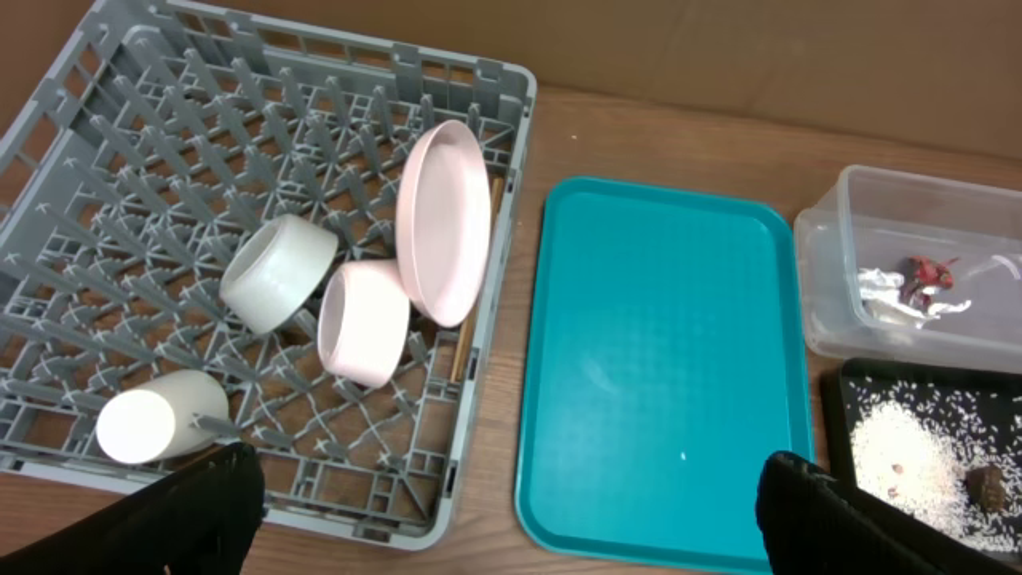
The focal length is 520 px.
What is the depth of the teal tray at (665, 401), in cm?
56.3
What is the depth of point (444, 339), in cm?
54.3
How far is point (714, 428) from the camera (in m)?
0.54
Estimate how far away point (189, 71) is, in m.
0.62
